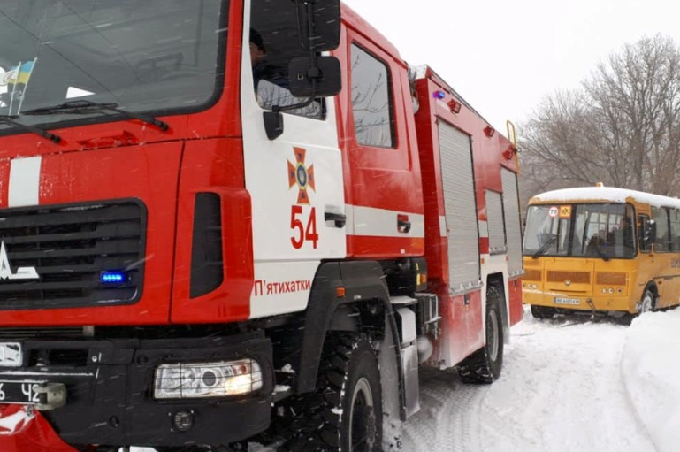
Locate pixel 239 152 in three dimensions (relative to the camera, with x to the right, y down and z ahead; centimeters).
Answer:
(-44, -32, 293)

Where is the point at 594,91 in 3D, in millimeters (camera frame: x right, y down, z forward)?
(17944, -9474, 45857)

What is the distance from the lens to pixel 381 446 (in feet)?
13.6

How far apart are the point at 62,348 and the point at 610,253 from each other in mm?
12238

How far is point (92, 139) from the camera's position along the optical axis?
9.87ft

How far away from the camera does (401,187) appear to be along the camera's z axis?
4846 millimetres

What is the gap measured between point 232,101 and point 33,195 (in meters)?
0.99

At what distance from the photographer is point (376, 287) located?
13.7 feet

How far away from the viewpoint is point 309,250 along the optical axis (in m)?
3.44

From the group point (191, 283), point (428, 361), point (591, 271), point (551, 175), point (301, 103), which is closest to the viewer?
point (191, 283)

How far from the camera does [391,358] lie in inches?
177

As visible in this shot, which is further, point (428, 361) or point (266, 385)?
point (428, 361)

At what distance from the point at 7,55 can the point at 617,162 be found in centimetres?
4673

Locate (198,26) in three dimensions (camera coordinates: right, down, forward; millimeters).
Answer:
(-660, -935, 3154)

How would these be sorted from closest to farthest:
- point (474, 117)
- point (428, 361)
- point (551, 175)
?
point (428, 361) < point (474, 117) < point (551, 175)

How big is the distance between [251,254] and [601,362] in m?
7.31

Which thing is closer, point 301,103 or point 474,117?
point 301,103

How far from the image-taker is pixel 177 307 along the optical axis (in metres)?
2.77

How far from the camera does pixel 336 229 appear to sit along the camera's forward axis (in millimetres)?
3768

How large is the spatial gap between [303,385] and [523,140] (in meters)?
47.7

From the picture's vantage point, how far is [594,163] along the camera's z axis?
45.1m

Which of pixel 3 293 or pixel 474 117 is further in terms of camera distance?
pixel 474 117

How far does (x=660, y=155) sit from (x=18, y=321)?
4722 cm
